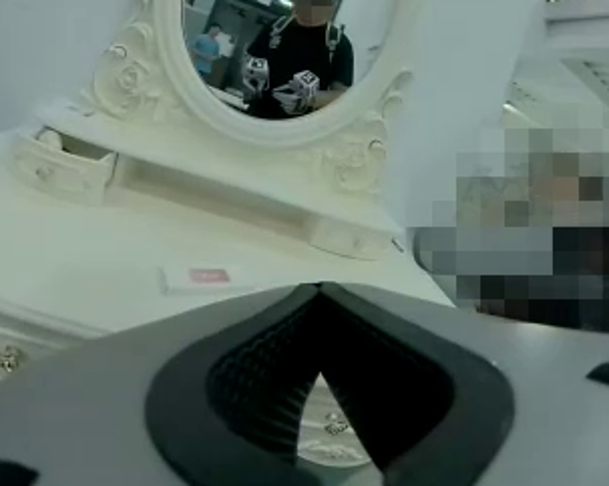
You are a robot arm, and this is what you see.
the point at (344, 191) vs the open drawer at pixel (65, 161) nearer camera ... the open drawer at pixel (65, 161)
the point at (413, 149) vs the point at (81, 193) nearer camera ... the point at (81, 193)
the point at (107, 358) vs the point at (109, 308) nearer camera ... the point at (107, 358)
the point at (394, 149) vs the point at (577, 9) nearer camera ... the point at (394, 149)
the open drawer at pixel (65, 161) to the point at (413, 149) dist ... 71.7 cm
